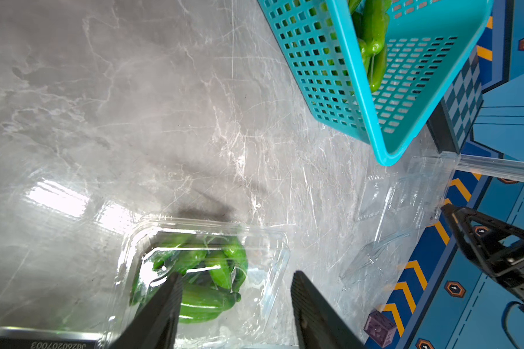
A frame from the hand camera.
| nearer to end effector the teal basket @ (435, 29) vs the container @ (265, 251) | the container |
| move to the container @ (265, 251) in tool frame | 4.0 cm to the right / 14.5 cm down / 15.0 cm forward |
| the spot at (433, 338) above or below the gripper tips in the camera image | below |
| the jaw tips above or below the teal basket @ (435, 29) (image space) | below |
